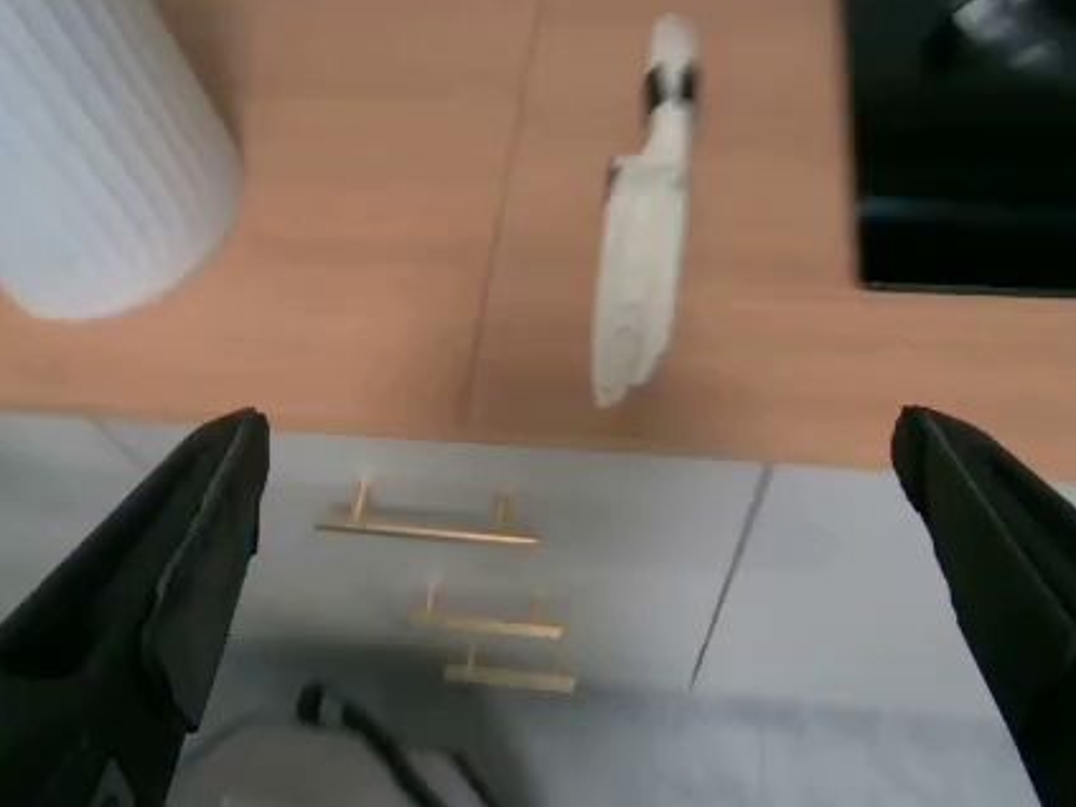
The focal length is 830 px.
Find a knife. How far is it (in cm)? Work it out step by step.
Location: (642, 222)
Opposite edges: (604, 208), (684, 217)
Apparent size = sqrt((684 - 604)**2 + (217 - 208)**2) = 81 px
Actual size ~ 4.3 cm
Depth = focal length * actual size / apparent size = 830 * 4.3 / 81 = 44.1 cm
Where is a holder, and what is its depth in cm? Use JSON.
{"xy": [6, 133], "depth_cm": 34.5}
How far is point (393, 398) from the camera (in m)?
0.419
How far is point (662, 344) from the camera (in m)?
0.405
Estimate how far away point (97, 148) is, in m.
0.377
